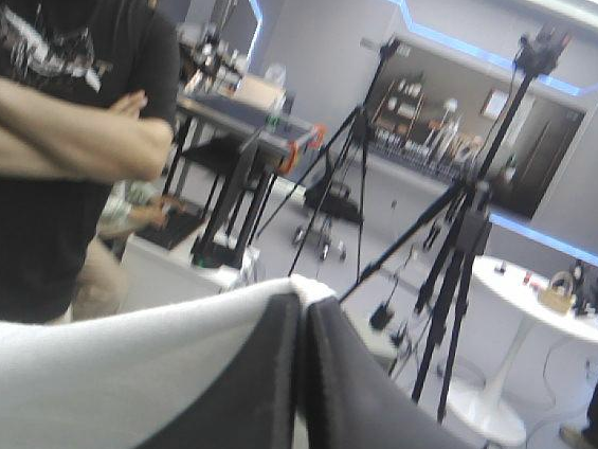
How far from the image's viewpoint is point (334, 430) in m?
0.070

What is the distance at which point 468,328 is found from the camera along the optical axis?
3724mm

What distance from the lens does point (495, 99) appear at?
15.115 feet

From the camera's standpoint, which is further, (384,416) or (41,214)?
(41,214)

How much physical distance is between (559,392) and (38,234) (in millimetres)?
3567

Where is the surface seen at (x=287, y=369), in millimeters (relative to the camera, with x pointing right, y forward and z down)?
(-2, 88, 24)

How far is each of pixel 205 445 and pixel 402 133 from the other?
4.858m

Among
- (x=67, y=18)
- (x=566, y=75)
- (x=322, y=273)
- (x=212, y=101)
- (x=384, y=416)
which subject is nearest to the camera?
(x=384, y=416)

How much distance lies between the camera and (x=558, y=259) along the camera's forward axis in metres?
4.855

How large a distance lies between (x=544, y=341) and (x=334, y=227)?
6.123 ft

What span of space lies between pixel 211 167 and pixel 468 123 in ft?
10.406

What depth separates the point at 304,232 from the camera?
4.170 m

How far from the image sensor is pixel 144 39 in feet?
2.548

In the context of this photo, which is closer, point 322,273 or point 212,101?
point 212,101

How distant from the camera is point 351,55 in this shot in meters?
4.332

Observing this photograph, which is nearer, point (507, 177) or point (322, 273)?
point (322, 273)

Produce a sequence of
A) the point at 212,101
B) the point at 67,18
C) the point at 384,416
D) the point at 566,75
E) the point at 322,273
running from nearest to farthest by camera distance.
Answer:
the point at 384,416 < the point at 67,18 < the point at 212,101 < the point at 322,273 < the point at 566,75

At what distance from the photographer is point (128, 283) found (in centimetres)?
175.2

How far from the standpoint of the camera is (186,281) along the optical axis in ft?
5.816

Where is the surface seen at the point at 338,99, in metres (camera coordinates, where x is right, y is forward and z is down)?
(0.334, 4.404, -1.070)

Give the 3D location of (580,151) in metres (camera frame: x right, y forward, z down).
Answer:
(2.531, 4.729, -0.656)

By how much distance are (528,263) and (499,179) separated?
0.803 m

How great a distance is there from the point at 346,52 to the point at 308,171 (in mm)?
1058
